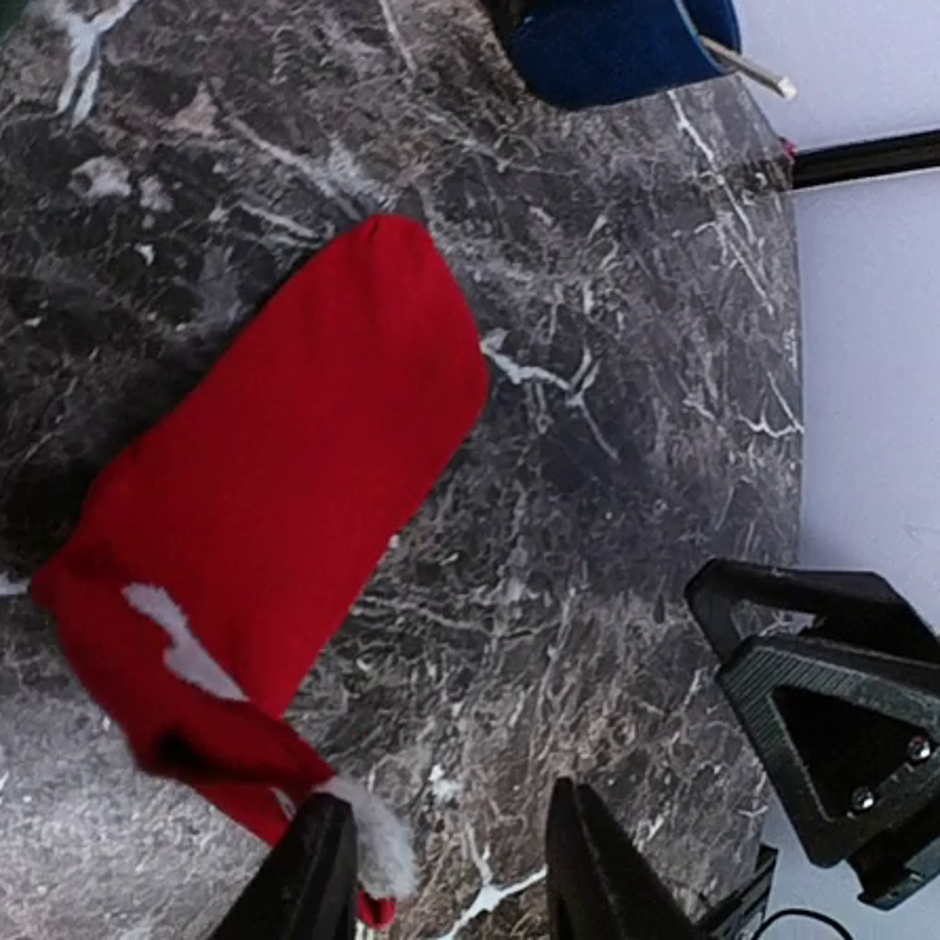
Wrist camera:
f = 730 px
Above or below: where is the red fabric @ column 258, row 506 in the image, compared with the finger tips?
Above

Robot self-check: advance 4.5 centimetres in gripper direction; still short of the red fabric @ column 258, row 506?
Yes

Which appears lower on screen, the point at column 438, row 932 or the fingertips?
The point at column 438, row 932

